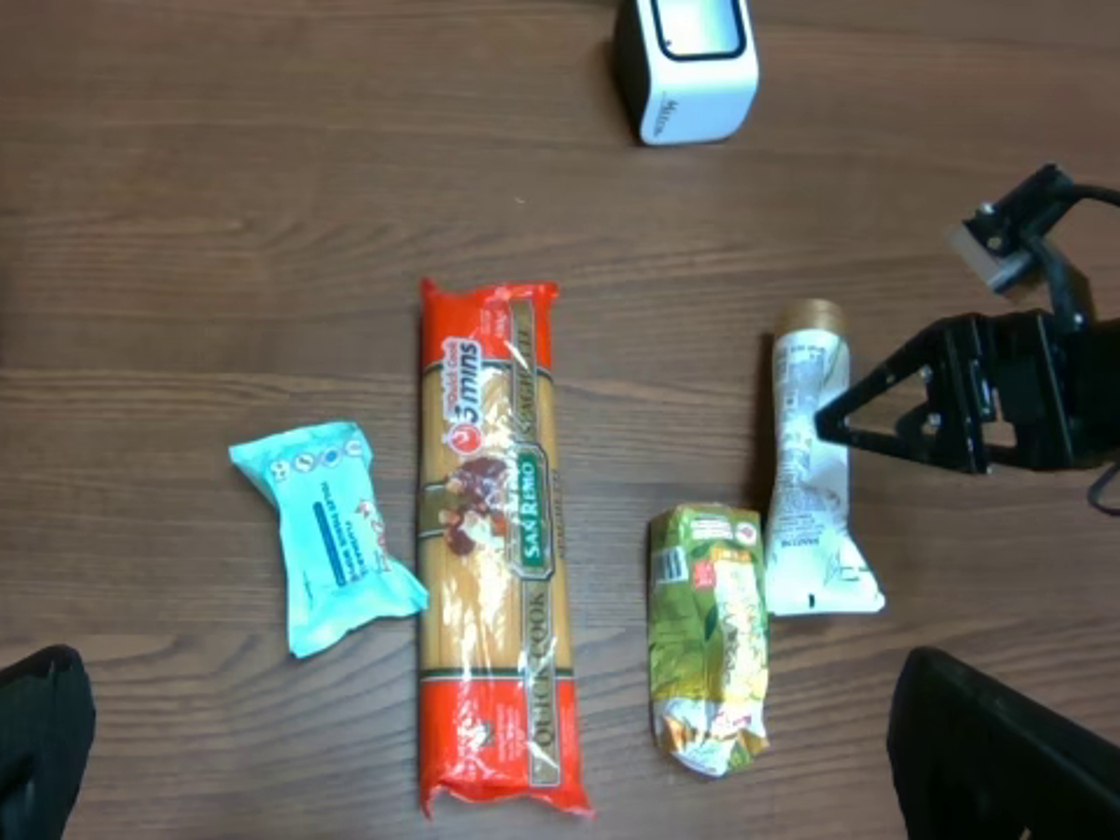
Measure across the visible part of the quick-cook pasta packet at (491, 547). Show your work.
Actual size ≈ 8.2 cm
Edge pixels: (418, 549), (563, 547)
Size in the image = √((563 - 418)² + (549 - 547)²) = 145 px
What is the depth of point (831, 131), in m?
0.633
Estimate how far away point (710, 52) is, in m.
0.558
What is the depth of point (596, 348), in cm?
52.0
